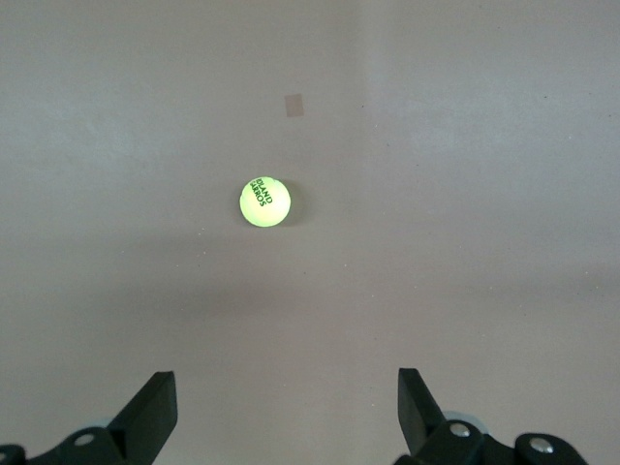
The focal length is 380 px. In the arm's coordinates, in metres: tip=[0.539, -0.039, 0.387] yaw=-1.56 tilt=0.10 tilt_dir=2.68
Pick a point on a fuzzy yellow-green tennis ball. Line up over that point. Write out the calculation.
Fuzzy yellow-green tennis ball: pixel (265, 199)
Spot straight below the gripper: (318, 230)
Gap right in the image ≈ -0.065 m
Gap up in the image ≈ 0.053 m
Image right, in the arm's axes = (cos(yaw), sin(yaw)) = (cos(-1.56), sin(-1.56)) = (0.011, -1.000)
Image up, in the arm's axes = (-sin(yaw), cos(yaw)) = (1.000, 0.011)
Move = gap right × image right + gap up × image up = -0.065 × (0.011, -1.000) + 0.053 × (1.000, 0.011) = (0.052, 0.066) m
Goal = tip + move = (0.539, -0.039) + (0.052, 0.066) = (0.591, 0.027) m
Distance to move = √(0.052² + 0.066²) = 0.084 m
Lined up before moving (within 0.02 m)? 0.084 ≥ 0.02, so no
